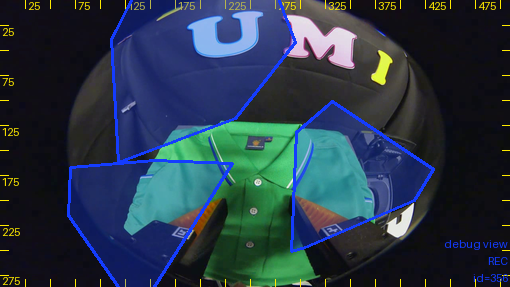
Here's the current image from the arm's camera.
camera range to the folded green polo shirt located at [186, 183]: 15 centimeters
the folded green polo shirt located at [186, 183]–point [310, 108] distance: 71 centimeters
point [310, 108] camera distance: 66 centimeters
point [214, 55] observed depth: 40 centimeters
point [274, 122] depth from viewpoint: 75 centimeters
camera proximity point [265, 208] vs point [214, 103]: point [265, 208]
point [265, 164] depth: 18 centimeters
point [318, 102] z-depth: 62 centimeters
